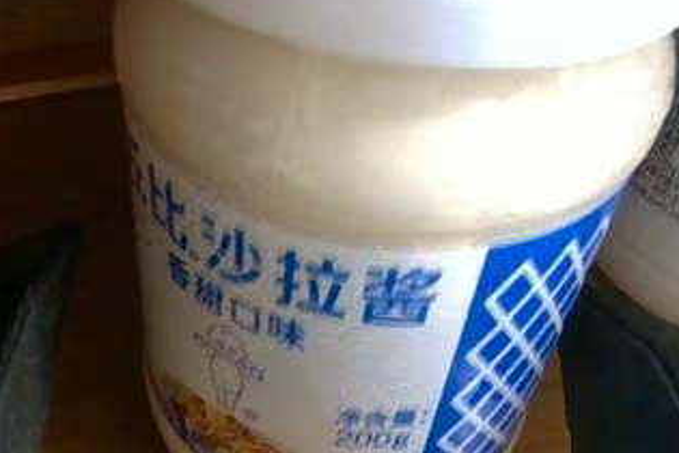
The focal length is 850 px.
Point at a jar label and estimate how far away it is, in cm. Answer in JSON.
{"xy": [343, 378], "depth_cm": 8.8}
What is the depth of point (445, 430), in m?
0.10
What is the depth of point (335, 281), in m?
0.08
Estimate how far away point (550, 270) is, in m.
0.08
